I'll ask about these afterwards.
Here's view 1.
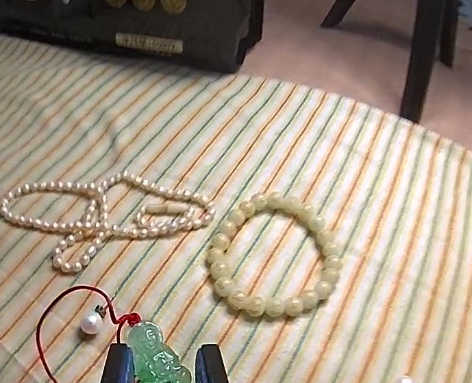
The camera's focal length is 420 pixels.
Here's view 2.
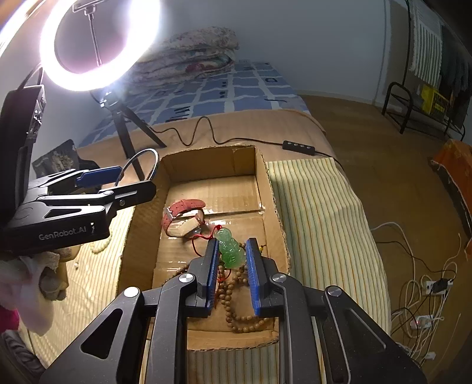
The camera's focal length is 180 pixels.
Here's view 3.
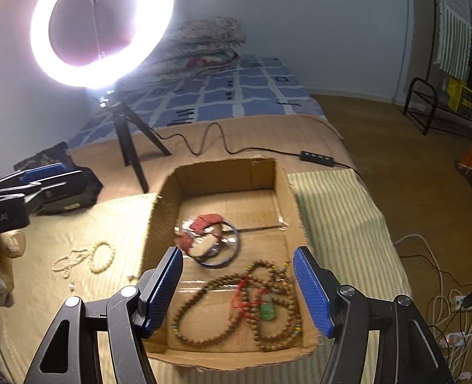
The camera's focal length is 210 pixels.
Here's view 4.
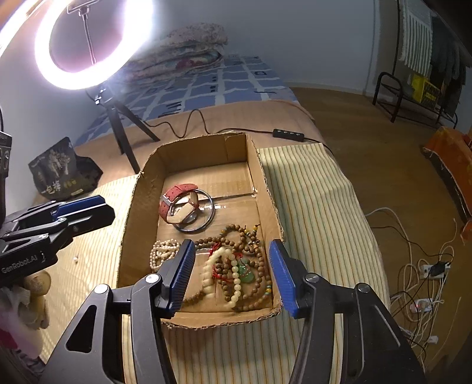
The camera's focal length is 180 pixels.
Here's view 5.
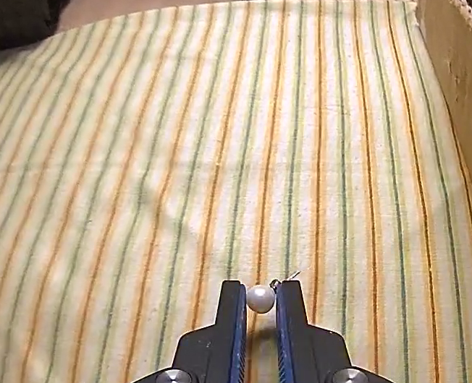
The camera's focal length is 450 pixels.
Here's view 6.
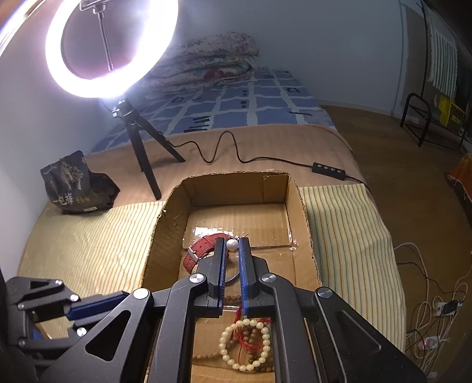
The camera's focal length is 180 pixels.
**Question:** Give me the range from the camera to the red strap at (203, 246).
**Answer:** Close to 18.5 centimeters.

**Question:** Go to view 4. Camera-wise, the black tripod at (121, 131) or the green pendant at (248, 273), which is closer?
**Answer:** Going with the green pendant.

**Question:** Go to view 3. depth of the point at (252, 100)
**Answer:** Looks like 65.6 centimeters.

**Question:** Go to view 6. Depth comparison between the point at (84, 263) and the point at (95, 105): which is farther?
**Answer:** The point at (95, 105) is the farther one.

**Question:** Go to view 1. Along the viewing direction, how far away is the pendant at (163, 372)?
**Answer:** I'd say 10.9 centimeters.

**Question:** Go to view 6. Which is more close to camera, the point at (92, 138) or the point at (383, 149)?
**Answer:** the point at (92, 138)

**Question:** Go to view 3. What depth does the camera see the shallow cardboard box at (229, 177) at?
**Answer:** Around 32.5 centimeters.

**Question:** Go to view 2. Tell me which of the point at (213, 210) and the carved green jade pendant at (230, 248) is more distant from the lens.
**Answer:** The point at (213, 210) sits farther back.

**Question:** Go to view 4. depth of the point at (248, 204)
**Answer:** It's roughly 26.6 centimeters from the lens.

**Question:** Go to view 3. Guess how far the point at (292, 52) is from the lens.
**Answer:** Maybe 124.8 centimeters.

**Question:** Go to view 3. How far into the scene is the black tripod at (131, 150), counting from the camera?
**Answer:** 35.0 centimeters, roughly.

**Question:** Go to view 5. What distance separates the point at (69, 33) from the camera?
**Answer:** The depth is 23.0 centimeters.

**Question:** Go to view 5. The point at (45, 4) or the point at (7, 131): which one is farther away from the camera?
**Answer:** The farther one is the point at (45, 4).

